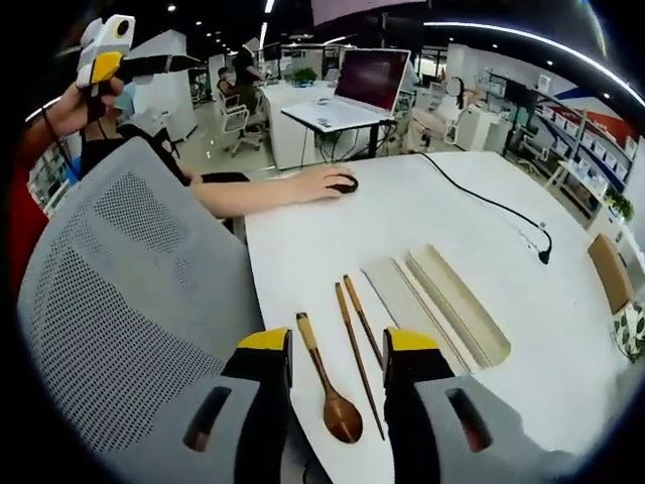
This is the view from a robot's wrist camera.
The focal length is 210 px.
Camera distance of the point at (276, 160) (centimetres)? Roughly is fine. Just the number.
211
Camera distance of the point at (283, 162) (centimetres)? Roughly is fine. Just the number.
214
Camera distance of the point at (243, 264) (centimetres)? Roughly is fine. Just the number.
35
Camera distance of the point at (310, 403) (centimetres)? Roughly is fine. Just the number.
19
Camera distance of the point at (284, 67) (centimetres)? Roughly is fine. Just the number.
347
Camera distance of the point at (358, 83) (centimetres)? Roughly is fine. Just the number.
65
